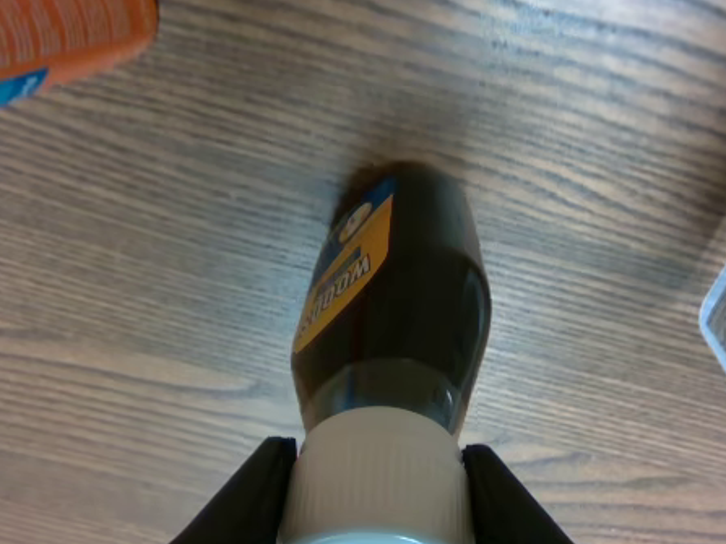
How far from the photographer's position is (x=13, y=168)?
0.17 meters

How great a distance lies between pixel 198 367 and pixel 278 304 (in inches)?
1.86

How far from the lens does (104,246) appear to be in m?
0.18

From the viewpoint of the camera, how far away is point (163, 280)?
0.19 meters

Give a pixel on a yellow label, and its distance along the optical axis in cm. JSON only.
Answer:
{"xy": [350, 280], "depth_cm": 12.1}

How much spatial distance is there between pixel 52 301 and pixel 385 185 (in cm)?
13.5

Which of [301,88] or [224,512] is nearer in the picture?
[224,512]

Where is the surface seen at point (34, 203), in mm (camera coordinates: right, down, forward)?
(-109, -23, 177)

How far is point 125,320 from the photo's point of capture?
0.20 m

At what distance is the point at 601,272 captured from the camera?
6.63 inches

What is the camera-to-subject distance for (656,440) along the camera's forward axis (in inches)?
8.00

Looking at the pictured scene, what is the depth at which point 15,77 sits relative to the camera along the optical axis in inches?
3.71

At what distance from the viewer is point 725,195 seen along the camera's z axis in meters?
0.15

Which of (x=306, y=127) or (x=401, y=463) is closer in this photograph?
(x=401, y=463)

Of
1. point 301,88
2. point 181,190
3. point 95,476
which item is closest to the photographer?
point 301,88

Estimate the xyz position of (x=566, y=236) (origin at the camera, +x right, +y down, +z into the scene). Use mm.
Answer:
(64, -11, 163)

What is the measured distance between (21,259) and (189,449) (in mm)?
103

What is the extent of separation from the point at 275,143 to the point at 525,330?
104 mm
